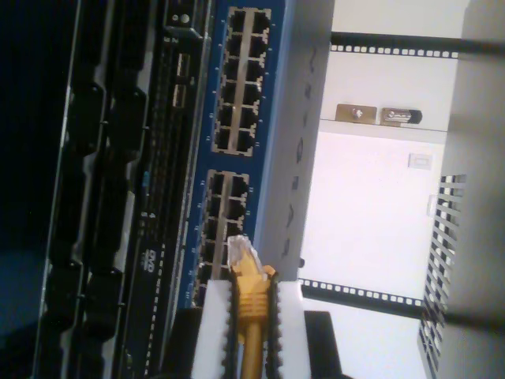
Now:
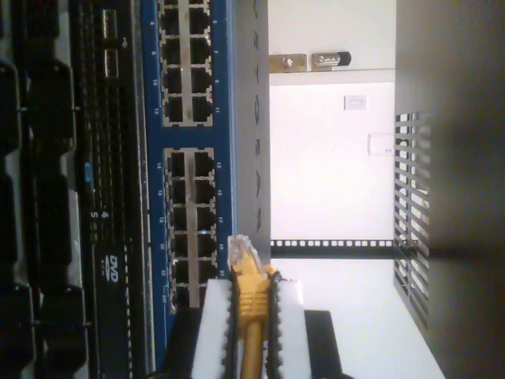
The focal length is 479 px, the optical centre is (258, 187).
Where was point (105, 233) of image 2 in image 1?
[150, 230]
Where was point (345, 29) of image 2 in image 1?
[419, 88]
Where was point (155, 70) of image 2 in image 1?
[212, 106]
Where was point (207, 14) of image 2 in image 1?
[262, 67]
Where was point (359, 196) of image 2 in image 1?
[410, 256]
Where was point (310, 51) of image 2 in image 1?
[381, 105]
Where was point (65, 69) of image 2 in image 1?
[142, 96]
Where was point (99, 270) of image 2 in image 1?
[140, 260]
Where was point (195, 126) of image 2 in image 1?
[237, 155]
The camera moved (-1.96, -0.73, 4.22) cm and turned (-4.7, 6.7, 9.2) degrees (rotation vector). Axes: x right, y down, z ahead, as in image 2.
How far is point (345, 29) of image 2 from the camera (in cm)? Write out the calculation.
In image 1: (419, 88)
Lens distortion: small
Corrected for the turn = (419, 88) rotated by (4.7, -6.7, -9.2) degrees = (341, 30)
Disparity in x = 341 - 345 = -4 px, too small to triangulate
Depth ≈ 324.6 cm
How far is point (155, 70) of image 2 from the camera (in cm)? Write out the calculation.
In image 1: (212, 106)
Lens distortion: small
Corrected for the turn = (212, 106) rotated by (4.7, -6.7, -9.2) degrees = (137, 76)
Disparity in x = 137 - 155 = -18 px
Pixels from centre = 137 - 258 = -121 px
Depth = (focal length × move right - pixels from centre × move ahead) / disparity = (479 × (-1.96) - (-121) × 4.22) / (-18) = (-938.84 - (-510.62)) / (-18) = -428.22 / (-18) = 23.8 cm
